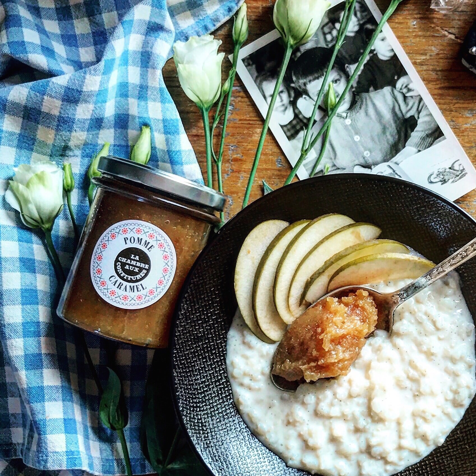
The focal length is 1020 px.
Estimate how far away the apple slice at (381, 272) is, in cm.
49.7
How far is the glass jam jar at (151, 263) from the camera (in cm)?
47.7
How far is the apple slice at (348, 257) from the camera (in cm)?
49.6
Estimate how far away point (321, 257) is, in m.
0.498
